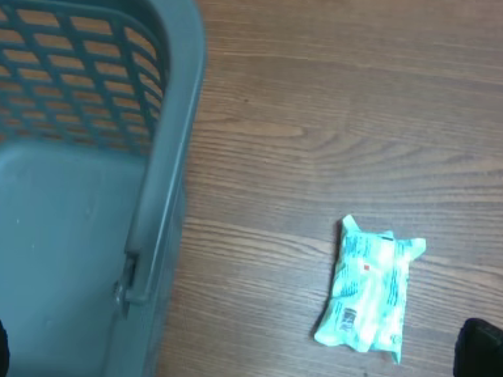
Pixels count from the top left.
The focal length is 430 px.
Along the hand's own axes, what displacement gets it to the grey basket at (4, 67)? Measure in centimeters. A rough figure will do. left 17; up 2; forward 26
Lateral offset, tool tip to the snack packet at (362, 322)? Measure in centimeters. A rough figure will do. right 13
How far forward of the tool tip is the snack packet, along the tool axis? Measure in centimeters. A rough figure will do. Number only. 24
